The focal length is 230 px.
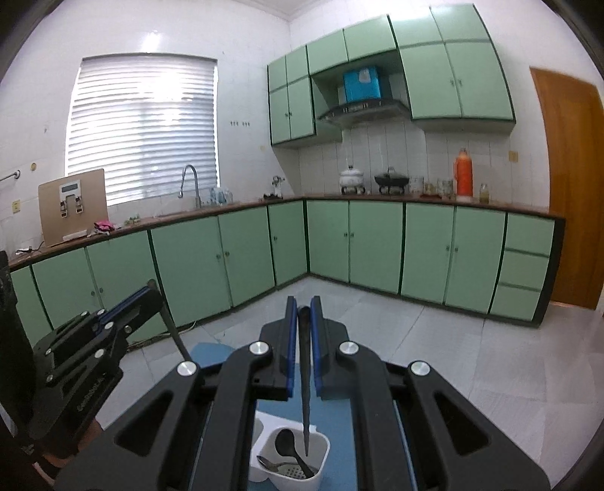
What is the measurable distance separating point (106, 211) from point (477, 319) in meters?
2.581

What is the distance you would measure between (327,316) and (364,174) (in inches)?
55.06

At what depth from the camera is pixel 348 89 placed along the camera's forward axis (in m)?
1.689

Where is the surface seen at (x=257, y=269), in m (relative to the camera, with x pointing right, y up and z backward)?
(-0.357, -0.165, -1.780)

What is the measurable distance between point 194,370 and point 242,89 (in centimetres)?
259.8

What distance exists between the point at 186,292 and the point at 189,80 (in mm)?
1859

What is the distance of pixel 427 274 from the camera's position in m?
1.443

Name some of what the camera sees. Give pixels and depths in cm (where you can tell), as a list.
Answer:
- blue-covered table (341,426): 30.5 cm
- grey tiled floor (490,358)
- slotted metal utensil (291,471)
- black spoon (285,440): 19.9 cm

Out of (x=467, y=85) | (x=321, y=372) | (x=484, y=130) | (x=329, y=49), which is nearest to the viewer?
(x=321, y=372)

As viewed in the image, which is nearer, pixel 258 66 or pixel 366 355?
pixel 366 355

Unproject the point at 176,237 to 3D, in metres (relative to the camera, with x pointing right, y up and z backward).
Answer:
(-0.788, 0.062, -1.283)

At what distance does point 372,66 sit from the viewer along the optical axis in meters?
1.476

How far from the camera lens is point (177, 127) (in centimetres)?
158.7

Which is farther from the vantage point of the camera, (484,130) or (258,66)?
(258,66)

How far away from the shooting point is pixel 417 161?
1747 mm

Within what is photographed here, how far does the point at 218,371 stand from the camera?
0.236ft

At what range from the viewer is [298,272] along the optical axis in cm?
216.5

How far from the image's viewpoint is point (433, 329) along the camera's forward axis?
123.5 centimetres
